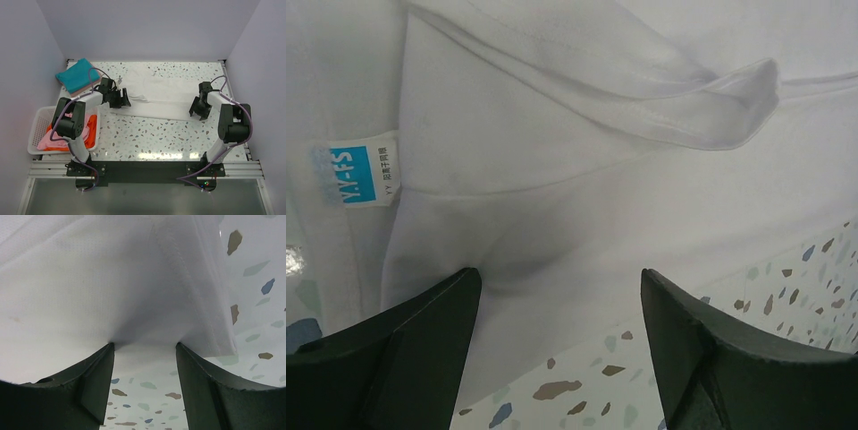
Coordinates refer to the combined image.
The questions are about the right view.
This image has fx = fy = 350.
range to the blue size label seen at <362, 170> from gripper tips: 8.3 cm
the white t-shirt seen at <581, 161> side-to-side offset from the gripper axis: 1.0 cm to the right
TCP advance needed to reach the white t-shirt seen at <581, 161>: 4.6 cm
